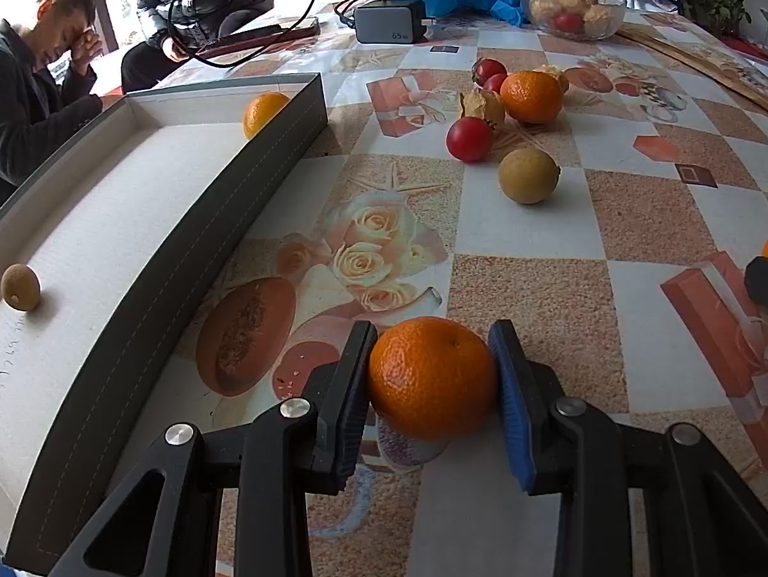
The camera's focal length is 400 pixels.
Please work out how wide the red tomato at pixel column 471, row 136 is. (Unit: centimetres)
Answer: About 2.4 centimetres.
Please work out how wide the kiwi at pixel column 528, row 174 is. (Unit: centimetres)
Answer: About 2.8 centimetres.
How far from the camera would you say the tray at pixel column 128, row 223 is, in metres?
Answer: About 0.184 metres.
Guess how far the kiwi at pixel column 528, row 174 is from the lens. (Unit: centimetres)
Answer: About 16.7 centimetres.
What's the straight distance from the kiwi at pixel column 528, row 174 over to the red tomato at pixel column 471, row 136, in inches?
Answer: About 1.8 inches.
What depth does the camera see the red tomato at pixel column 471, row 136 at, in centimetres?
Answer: About 19.8 centimetres.
